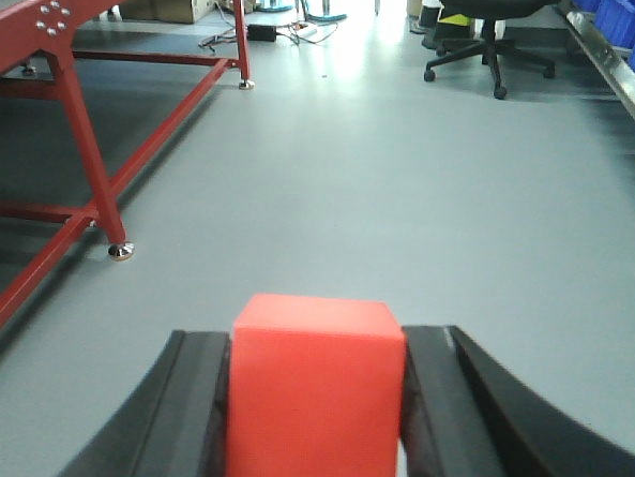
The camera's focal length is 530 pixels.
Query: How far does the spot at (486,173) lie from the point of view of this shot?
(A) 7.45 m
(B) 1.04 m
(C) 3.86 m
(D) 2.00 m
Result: (D)
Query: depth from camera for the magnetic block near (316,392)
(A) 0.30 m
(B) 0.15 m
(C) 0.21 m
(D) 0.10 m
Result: (D)
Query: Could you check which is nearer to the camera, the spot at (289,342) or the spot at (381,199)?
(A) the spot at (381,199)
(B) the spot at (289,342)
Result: (B)
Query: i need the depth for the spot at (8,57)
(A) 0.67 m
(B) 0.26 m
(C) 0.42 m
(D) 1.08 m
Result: (D)
